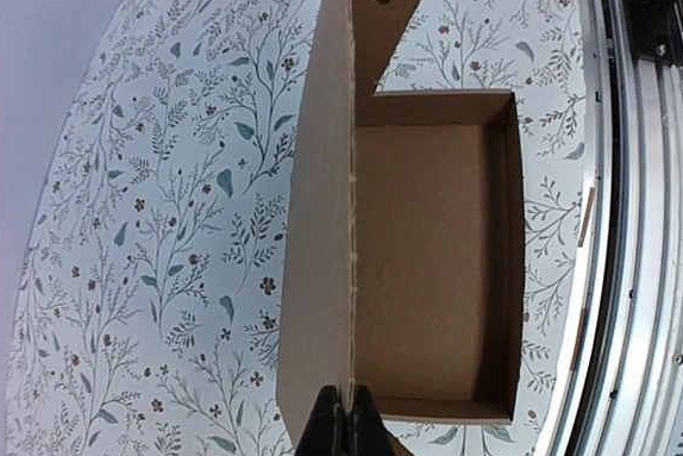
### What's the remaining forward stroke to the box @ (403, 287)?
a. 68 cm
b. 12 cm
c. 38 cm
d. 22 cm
d

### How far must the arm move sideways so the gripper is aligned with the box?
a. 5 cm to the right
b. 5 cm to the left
a

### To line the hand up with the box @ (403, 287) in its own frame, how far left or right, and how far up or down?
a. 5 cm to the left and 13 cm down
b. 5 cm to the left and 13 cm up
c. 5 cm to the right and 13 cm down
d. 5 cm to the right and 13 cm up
c

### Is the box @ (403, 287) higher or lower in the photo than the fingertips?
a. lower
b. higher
b

